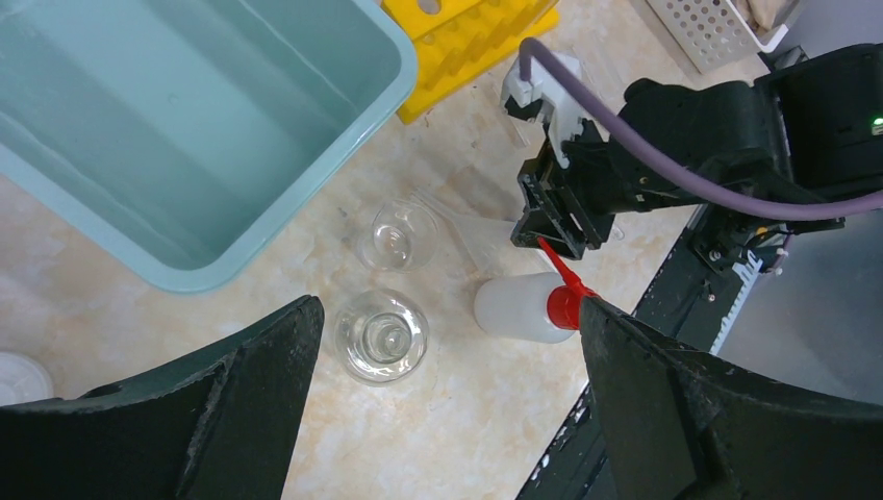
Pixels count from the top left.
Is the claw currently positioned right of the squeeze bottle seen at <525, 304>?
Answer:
No
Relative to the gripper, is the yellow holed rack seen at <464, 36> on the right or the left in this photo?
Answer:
Right
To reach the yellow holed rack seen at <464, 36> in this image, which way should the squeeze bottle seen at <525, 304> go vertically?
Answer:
Up
